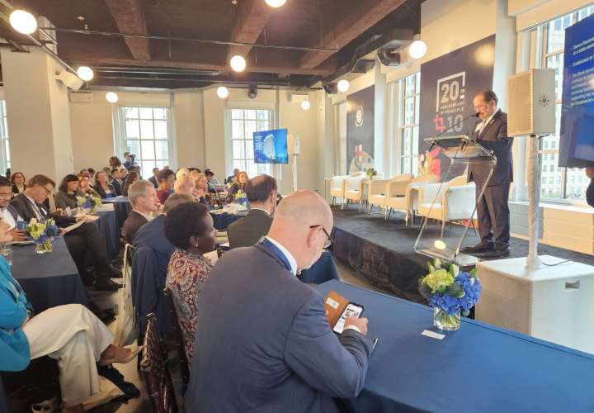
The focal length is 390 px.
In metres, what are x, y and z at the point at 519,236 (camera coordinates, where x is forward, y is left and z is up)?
(4.97, -2.86, -0.39)

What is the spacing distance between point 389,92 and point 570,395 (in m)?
8.08

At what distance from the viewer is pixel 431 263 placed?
1677 mm

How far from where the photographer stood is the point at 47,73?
7461 mm

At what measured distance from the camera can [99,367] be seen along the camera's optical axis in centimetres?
240

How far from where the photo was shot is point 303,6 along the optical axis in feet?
22.2

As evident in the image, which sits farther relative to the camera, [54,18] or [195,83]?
[195,83]

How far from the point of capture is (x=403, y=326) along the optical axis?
1.54 meters

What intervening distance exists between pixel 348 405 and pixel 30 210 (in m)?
4.27

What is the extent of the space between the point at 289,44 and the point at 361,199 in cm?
405

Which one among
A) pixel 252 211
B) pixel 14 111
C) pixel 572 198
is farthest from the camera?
pixel 14 111

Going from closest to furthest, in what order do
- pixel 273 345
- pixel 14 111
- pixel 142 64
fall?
pixel 273 345 → pixel 14 111 → pixel 142 64

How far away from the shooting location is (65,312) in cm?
204

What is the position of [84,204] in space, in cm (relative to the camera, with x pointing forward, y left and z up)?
(526, 289, 3)

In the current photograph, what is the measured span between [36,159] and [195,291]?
24.3 ft

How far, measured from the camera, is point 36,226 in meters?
2.93

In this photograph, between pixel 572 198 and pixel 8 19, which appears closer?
pixel 572 198

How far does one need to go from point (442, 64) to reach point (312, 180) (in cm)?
676

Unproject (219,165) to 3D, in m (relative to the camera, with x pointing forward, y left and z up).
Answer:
(12.18, 2.43, 1.29)

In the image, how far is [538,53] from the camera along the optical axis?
4.98 meters

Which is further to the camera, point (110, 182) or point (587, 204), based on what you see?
point (110, 182)

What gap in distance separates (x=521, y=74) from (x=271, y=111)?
10.7 metres

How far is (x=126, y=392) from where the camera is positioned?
2389mm
